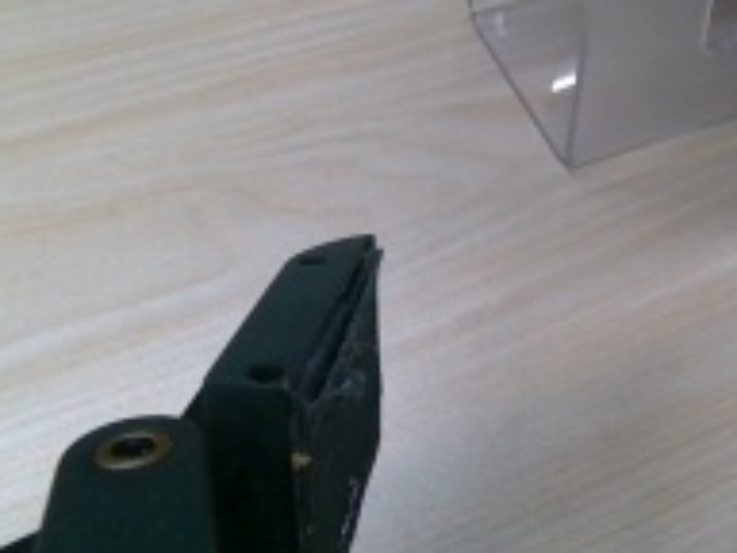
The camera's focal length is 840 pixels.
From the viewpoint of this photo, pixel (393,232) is 19.8 cm away.
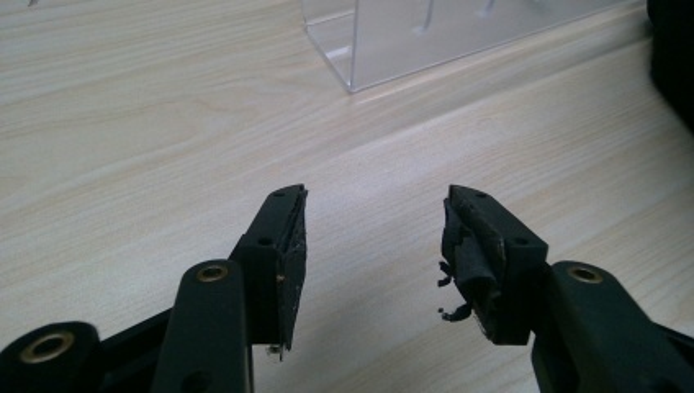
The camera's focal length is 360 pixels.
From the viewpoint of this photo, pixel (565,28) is 23.4 cm away.
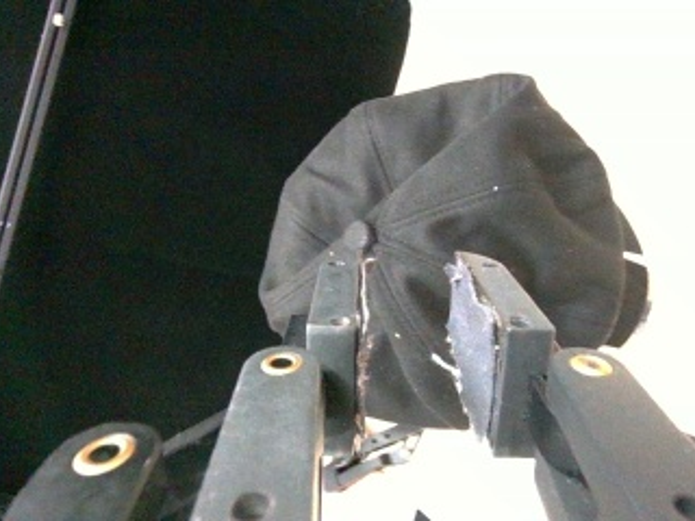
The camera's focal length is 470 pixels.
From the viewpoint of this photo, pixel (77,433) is 122.0 cm away.
